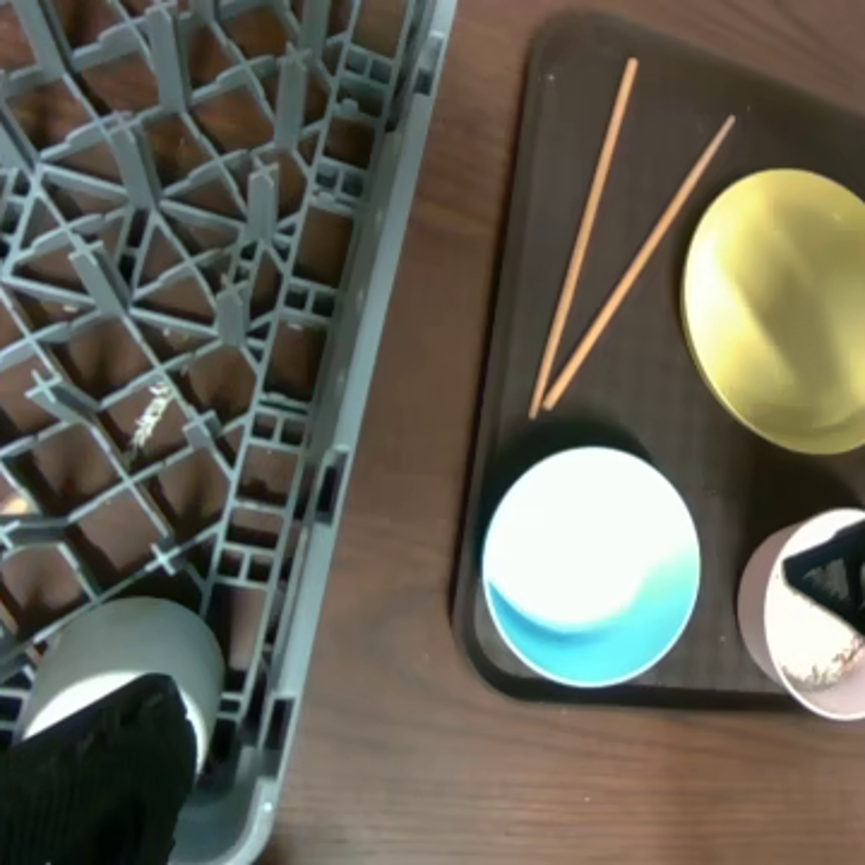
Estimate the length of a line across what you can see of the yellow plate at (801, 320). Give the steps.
Physical size ≈ 18.5 cm
Edge pixels: (801, 171), (801, 450)
Size in the image = 450 − 171 = 279 px
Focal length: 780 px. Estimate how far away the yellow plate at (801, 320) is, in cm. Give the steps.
Depth = focal length × physical size / size in the image = 780 × 18.5 / 279 = 51.7 cm
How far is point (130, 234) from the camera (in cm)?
37.3
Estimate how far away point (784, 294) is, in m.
0.517
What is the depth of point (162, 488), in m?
0.372
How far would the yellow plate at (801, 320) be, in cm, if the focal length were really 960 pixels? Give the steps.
Depth = focal length × physical size / size in the image = 960 × 18.5 / 279 = 63.7 cm
